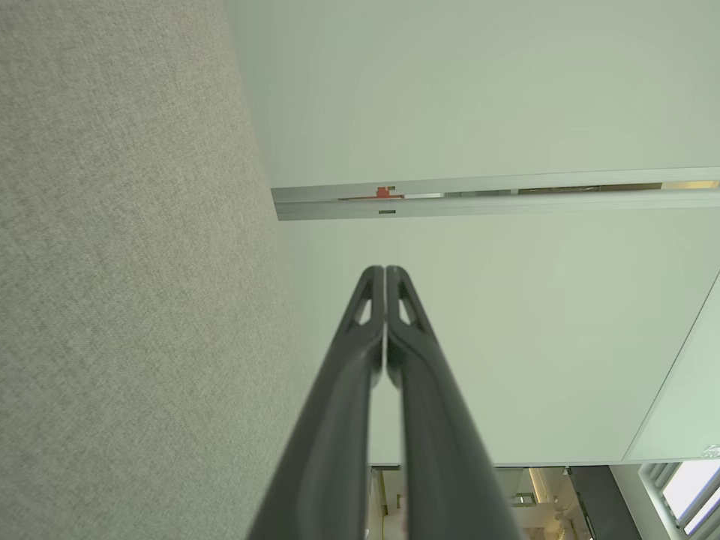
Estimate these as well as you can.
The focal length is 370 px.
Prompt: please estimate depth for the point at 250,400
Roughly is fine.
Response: It's about 34 centimeters away.

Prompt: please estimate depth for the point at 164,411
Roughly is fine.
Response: It's about 23 centimeters away.

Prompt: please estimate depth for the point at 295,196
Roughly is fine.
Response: It's about 75 centimeters away.

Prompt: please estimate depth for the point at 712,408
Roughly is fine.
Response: It's about 100 centimeters away.

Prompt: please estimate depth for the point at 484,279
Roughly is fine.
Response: It's about 82 centimeters away.

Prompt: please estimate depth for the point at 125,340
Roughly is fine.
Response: It's about 20 centimeters away.

